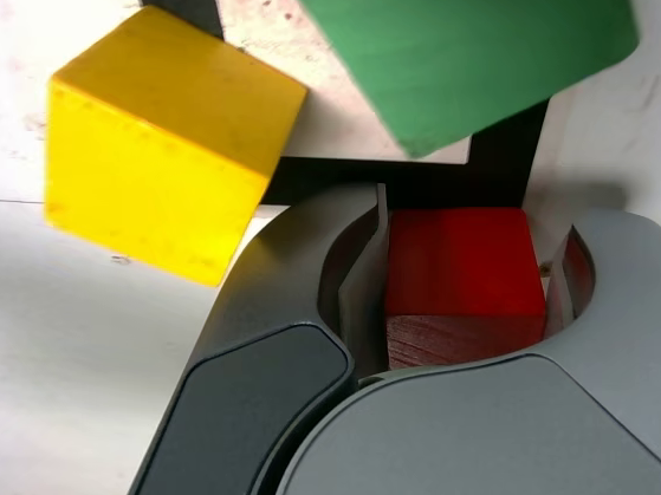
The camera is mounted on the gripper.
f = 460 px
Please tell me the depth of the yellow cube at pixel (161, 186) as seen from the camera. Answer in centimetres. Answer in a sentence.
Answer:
Seen from the camera, the yellow cube at pixel (161, 186) lies at a depth of 8.8 cm.
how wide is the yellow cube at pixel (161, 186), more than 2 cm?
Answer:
yes
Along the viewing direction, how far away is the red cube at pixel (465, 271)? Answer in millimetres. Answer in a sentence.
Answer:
Relative to the camera, the red cube at pixel (465, 271) sits at a depth of 113 mm.
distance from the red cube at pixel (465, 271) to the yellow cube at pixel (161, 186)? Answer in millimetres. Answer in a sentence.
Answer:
The direct distance between the red cube at pixel (465, 271) and the yellow cube at pixel (161, 186) works out to 70 mm.
